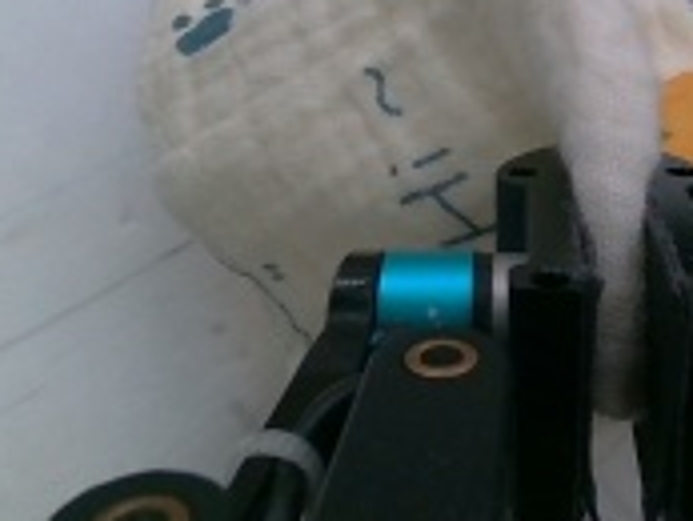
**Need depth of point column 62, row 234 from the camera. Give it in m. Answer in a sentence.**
It's 0.17 meters away.

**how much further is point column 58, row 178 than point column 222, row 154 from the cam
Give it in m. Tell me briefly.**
Estimated 0.04 meters.

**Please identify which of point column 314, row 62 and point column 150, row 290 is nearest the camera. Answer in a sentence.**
Point column 314, row 62 sits closer.

